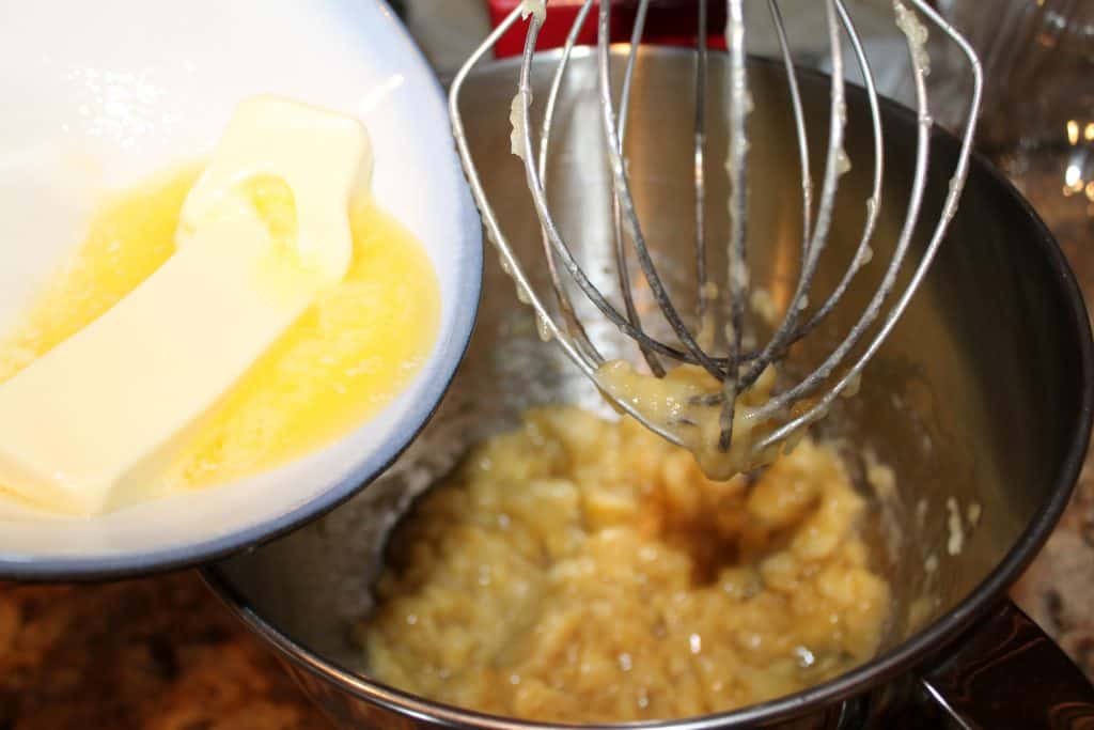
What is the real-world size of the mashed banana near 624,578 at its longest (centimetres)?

14.0

